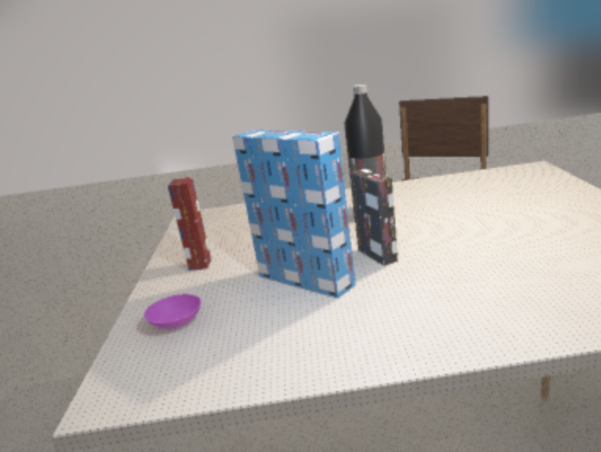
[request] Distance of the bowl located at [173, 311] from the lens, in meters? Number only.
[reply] 0.948
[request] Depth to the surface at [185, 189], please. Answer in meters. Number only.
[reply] 1.053
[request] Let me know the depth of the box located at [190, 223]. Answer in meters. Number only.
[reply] 1.079
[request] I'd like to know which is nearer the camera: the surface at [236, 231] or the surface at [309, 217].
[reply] surface at [309, 217]
